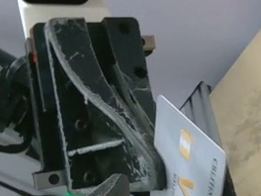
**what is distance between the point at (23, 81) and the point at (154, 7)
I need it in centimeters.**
46.5 cm

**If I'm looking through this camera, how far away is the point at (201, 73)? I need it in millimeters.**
801 mm

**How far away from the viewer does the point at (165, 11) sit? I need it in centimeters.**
75.2 cm

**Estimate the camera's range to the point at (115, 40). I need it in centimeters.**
25.6 cm

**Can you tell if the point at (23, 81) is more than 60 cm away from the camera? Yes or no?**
No

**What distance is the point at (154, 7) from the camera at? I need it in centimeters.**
75.0 cm

